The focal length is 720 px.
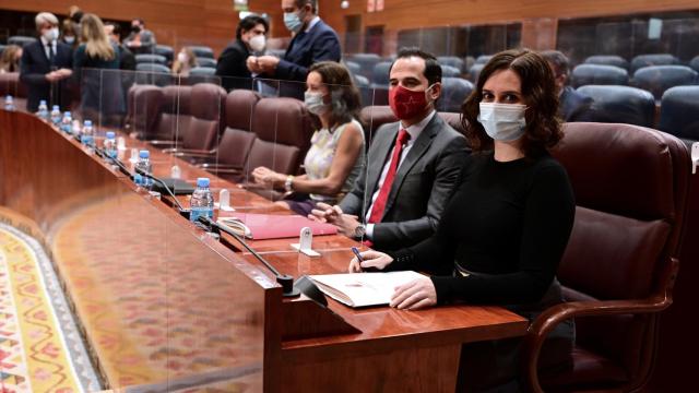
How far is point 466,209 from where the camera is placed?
1566mm

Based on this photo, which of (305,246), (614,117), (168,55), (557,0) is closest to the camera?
(305,246)

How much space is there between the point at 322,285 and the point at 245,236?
407 millimetres

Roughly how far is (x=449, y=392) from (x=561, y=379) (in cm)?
39

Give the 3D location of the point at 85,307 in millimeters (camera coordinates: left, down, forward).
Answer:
(974, 409, 2645)

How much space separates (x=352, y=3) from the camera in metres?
9.05

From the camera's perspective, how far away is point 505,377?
140 cm

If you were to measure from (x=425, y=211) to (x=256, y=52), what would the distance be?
7.86 feet

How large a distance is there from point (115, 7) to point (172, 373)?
8.69m

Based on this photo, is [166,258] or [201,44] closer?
[166,258]

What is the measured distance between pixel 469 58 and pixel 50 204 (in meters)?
2.96

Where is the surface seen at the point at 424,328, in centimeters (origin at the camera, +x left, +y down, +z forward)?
(-13, 22, 120)

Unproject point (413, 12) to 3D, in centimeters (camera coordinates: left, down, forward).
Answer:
(-70, -203, 788)

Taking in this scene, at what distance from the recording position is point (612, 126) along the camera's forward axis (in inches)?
65.9

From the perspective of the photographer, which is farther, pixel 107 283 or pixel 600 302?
pixel 107 283

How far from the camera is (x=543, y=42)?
4.50m

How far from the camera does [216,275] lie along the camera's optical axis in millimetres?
1234

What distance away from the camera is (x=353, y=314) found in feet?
4.09

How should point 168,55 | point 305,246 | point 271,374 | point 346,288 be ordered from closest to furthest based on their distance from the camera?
1. point 271,374
2. point 346,288
3. point 305,246
4. point 168,55

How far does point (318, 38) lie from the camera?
3.27 metres

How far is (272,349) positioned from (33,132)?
132 inches

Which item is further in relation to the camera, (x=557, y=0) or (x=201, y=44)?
(x=201, y=44)

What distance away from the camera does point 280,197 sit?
2.05m
